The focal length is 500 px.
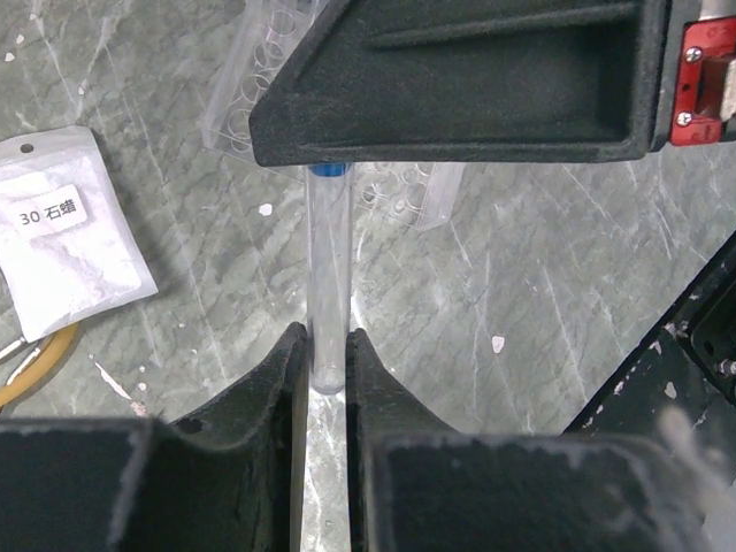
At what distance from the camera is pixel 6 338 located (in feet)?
0.76

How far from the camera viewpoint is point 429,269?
296 mm

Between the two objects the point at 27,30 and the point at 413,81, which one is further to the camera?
the point at 27,30

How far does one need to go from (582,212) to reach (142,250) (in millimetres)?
271

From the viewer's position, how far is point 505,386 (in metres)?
0.31

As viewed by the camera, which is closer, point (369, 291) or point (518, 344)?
point (369, 291)

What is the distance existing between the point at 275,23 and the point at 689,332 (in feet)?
1.08

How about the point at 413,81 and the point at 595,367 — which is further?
the point at 595,367

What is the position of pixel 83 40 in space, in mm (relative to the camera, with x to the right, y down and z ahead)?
(-147, -121, 250)

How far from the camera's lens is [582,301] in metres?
0.33

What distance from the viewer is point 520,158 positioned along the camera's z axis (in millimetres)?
95

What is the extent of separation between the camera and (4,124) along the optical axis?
0.777 feet

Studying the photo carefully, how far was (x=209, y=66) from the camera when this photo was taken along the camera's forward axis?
0.877ft

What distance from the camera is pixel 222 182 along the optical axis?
0.27 m

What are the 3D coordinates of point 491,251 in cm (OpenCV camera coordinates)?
(7.6, -1.5, 30.9)

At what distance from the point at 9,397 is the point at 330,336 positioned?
6.91 inches

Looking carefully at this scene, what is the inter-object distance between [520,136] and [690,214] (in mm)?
327

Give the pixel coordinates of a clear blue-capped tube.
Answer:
(329, 265)
